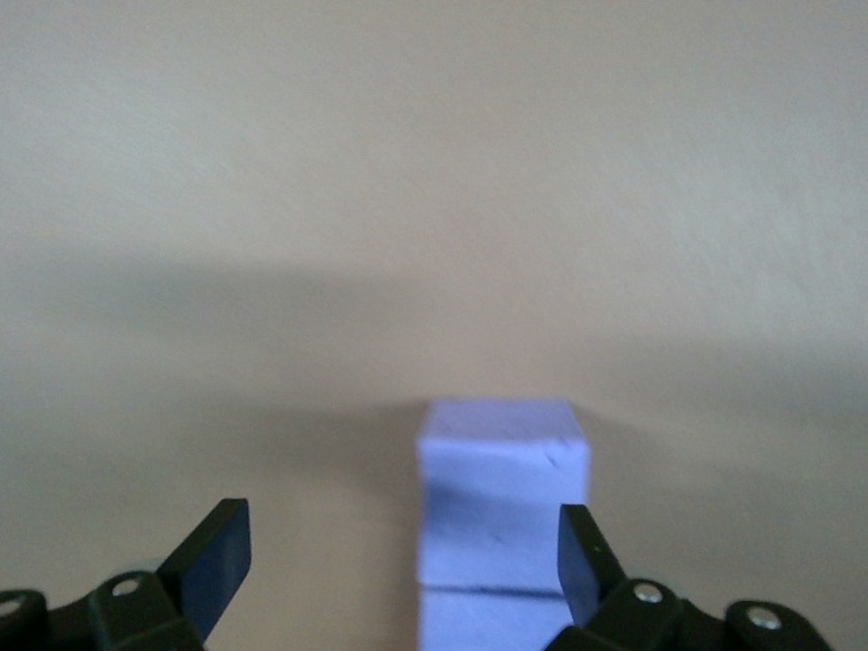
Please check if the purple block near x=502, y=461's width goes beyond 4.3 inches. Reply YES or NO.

NO

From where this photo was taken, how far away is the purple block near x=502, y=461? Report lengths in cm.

18.8 centimetres

